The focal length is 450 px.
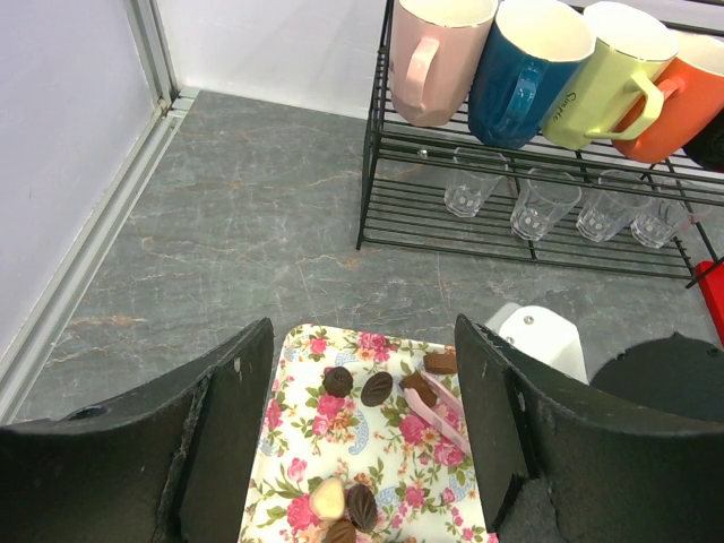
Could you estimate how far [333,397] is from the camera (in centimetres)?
41.5

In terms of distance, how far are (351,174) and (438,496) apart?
0.393 metres

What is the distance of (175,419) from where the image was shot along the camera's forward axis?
0.074m

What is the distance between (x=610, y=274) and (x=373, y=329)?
0.315 m

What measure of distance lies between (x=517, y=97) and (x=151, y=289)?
388 millimetres

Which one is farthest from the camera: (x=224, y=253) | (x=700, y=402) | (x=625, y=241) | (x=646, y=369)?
(x=625, y=241)

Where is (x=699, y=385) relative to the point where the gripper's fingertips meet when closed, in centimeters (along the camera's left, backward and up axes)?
(-12.5, -1.4, -2.3)

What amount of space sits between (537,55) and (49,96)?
468 millimetres

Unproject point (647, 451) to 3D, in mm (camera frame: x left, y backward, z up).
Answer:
(-31, -48, -20)

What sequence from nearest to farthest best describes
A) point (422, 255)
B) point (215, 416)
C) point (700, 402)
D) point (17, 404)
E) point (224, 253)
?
point (215, 416)
point (700, 402)
point (17, 404)
point (224, 253)
point (422, 255)

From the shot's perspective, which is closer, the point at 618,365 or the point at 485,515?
the point at 485,515

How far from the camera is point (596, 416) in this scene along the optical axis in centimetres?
6.9

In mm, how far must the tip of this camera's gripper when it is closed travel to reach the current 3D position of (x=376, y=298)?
336

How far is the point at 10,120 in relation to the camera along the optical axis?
0.405 m

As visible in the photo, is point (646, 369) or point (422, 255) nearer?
point (646, 369)

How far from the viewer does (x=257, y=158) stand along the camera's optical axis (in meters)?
0.582

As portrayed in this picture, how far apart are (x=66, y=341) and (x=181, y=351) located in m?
0.107

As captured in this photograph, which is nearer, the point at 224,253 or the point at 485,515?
the point at 485,515

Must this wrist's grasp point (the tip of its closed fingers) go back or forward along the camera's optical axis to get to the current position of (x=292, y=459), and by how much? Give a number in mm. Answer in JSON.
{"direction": "forward", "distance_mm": 230}

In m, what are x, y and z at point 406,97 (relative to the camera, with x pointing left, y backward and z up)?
(-0.032, -0.365, 0.145)

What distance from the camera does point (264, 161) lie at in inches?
22.86

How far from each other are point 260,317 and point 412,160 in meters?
0.218

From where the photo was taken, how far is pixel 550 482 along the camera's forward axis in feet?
0.241

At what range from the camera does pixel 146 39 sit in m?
0.590

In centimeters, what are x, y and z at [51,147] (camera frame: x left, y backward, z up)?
(33.5, -46.3, 13.3)

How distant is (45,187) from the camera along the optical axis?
46.4 cm

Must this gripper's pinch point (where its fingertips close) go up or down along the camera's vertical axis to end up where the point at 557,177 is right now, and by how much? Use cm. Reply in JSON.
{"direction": "up", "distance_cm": 12.1}
